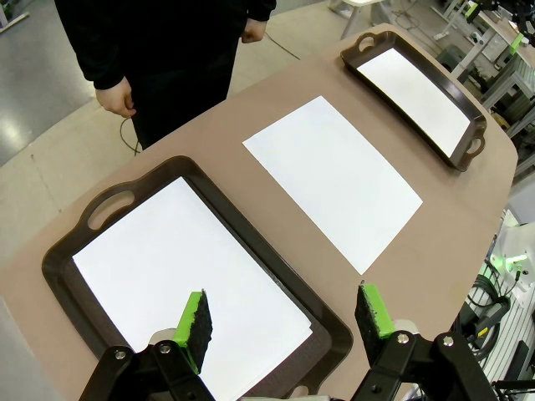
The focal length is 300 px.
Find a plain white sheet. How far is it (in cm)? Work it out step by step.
Position in the image: (354, 195)
Opposite edges: (283, 117), (392, 238)
Apparent size = √((392 - 283)² + (238 - 117)²) = 163 px
Physical size ≈ 29.6 cm
Depth = focal length × physical size / apparent size = 300 × 29.6 / 163 = 54.5 cm
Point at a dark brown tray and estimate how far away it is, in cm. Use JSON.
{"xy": [354, 58], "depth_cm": 63.9}
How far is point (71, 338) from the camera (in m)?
0.334
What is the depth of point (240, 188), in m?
0.471
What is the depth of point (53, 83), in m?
1.407
